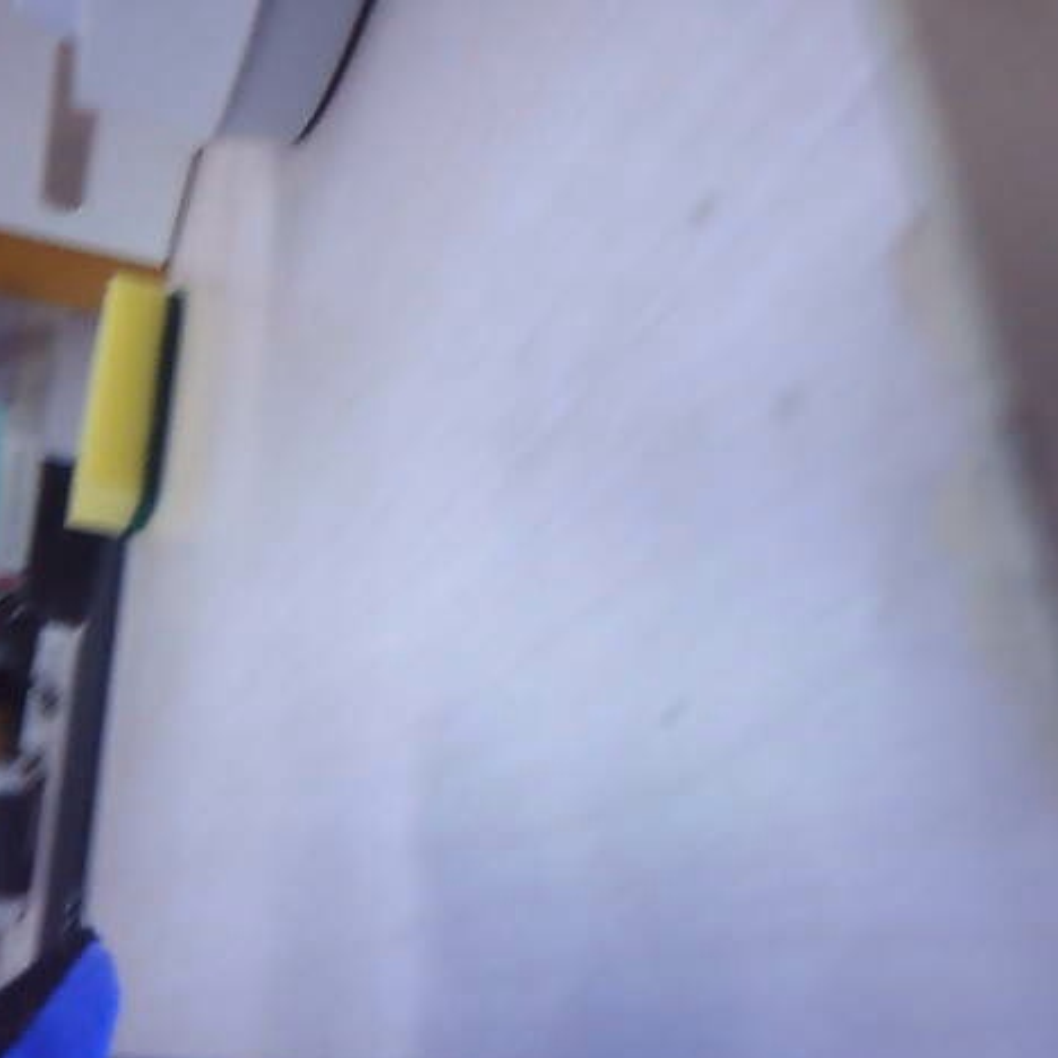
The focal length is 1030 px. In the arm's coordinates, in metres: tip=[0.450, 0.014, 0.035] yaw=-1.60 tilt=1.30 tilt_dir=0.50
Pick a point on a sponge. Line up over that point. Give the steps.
Sponge: at (114, 462)
Going straight down, the gripper lands at: (504, 939)
Offset right in the image ≈ -0.355 m
Offset up in the image ≈ 0.209 m
Image right, in the arm's axes = (cos(yaw), sin(yaw)) = (cos(-1.60), sin(-1.60)) = (-0.029, -1.000)
Image up, in the arm's axes = (-sin(yaw), cos(yaw)) = (1.000, -0.029)
Move = offset right * image right + offset up * image up = -0.355 * (-0.029, -1.000) + 0.209 * (1.000, -0.029) = (0.219, 0.349) m
Target = tip + move = (0.450, 0.014) + (0.219, 0.349) = (0.669, 0.363) m
Length of the move = sqrt(0.219^2 + 0.349^2) = 0.412 m
Lined up before moving (within 0.02 m)? 0.412 >= 0.02, so no
